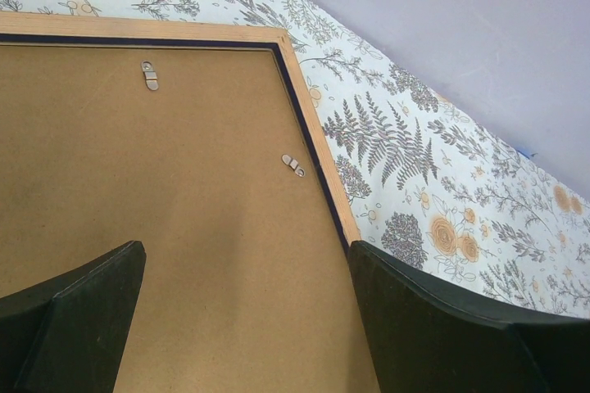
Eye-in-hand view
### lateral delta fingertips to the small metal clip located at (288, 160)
right 3.0 centimeters

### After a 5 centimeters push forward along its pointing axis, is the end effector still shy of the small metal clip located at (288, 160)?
yes

